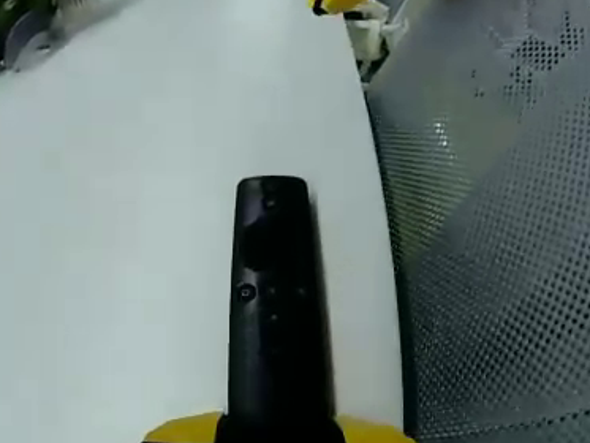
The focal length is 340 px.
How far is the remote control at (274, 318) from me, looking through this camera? around 12.4 centimeters
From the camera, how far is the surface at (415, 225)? around 17.6 centimeters
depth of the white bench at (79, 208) around 18.3 centimeters
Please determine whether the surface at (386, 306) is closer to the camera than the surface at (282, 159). yes
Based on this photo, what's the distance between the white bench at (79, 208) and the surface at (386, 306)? around 19.1 centimeters
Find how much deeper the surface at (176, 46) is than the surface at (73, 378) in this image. around 19.8 centimeters
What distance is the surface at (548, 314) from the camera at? around 9.3 centimeters
